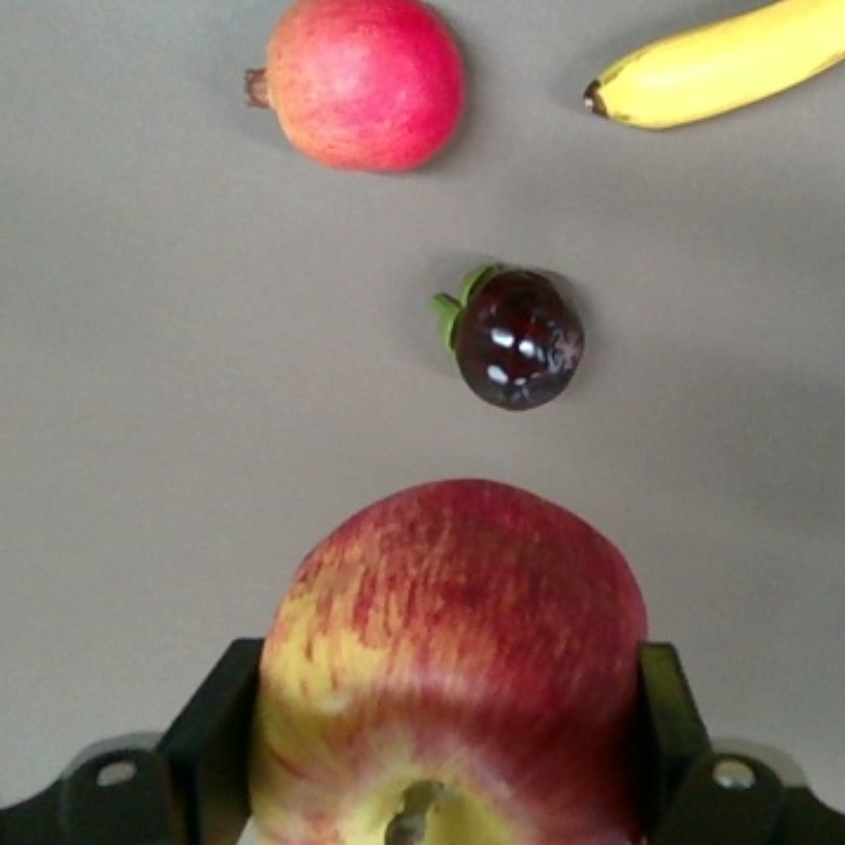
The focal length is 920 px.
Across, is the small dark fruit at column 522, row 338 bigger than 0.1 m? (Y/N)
N

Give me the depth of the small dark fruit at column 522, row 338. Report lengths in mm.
~388 mm

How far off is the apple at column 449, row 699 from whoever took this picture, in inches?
~4.8 in

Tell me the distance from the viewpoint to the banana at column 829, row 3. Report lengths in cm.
~35.3 cm

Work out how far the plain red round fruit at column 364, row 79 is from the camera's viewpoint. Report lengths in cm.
~34.6 cm

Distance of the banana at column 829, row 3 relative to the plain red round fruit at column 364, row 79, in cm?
~18.2 cm

